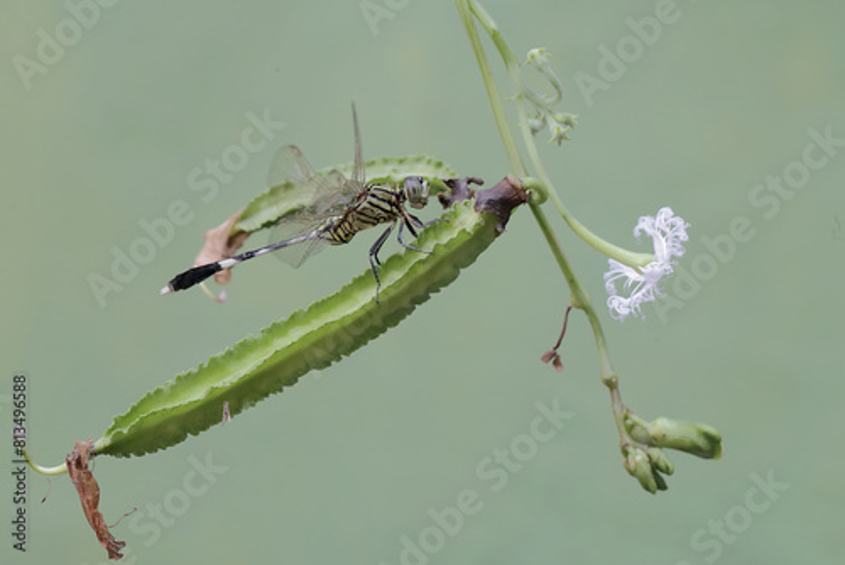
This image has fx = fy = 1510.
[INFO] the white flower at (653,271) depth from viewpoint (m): 0.248
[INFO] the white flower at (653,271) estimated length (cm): 2.0
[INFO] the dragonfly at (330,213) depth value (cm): 26.5
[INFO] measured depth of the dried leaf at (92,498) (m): 0.256
